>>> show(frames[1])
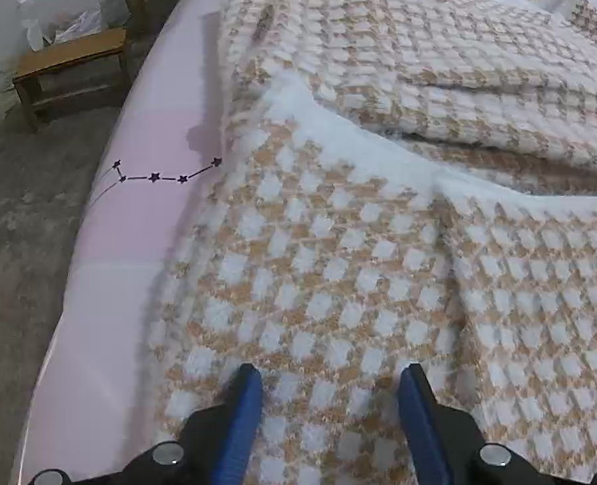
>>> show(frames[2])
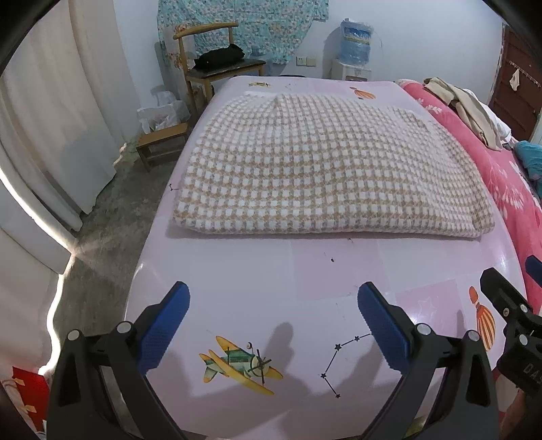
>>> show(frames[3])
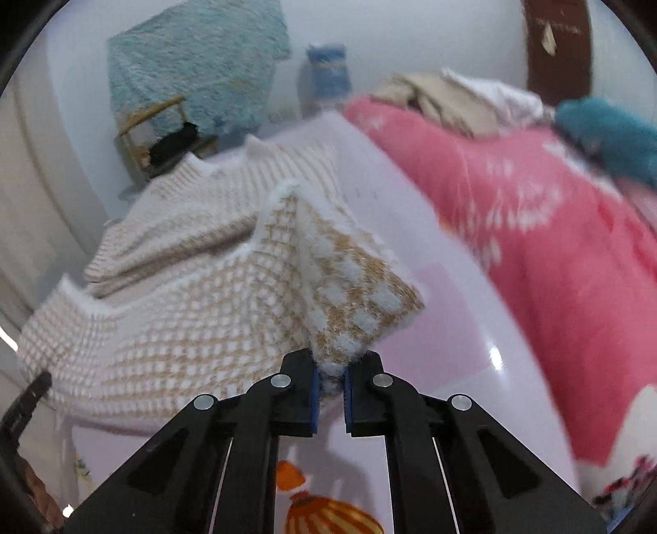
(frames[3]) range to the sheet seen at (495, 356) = 5.7 inches
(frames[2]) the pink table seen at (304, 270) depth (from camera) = 7.3 inches
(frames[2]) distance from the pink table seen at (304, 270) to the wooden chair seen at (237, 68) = 45.0 inches
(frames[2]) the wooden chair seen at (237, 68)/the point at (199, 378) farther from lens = the wooden chair seen at (237, 68)
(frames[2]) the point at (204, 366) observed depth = 5.5 inches
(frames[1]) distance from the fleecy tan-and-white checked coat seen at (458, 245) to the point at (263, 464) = 3.8 inches
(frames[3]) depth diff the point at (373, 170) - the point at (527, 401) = 8.2 inches
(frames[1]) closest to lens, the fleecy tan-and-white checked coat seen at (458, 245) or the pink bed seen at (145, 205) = the fleecy tan-and-white checked coat
